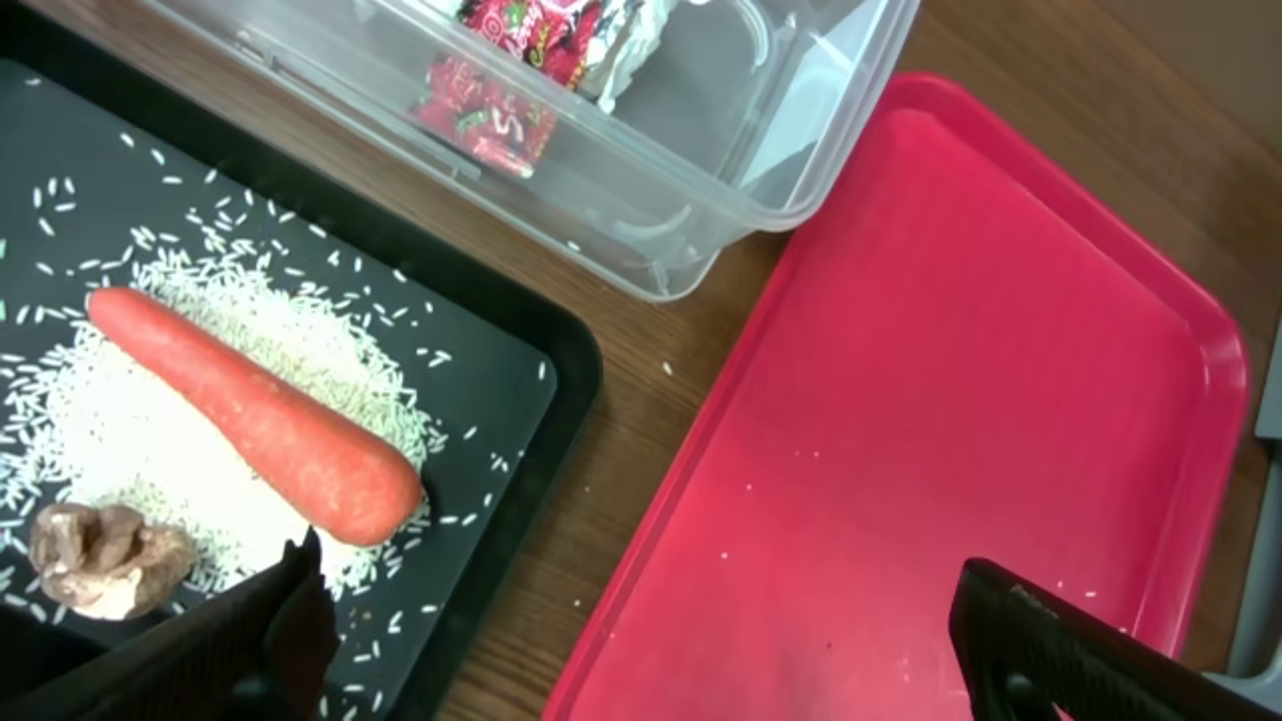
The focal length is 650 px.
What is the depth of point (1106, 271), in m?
0.387
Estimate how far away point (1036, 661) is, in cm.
7.5
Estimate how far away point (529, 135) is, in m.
0.269
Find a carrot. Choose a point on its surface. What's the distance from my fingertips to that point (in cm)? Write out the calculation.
Where the fingertips would meet: pixel (634, 592), depth ≈ 9.5 cm
Carrot: pixel (251, 409), depth ≈ 21.5 cm
Forward = object depth − fingertip depth = 21.5 − 9.5 = 12.0 cm
Right of the fingertips ≈ -12.9 cm
Down from the fingertips ≈ -1.8 cm
Total distance = √(forward² + right² + down²) = √(12.0² + (-12.9)² + (-1.8)²) = 17.7 cm
